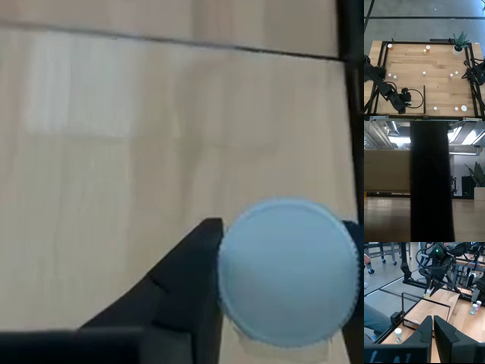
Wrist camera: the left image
Looking through the camera, the point at (183, 1) is about 291 mm away.
Between the small bottle at pixel (288, 271) and the point at (183, 1), the distance is 242 mm.
The distance between the lens and the point at (138, 54) is 224 mm.
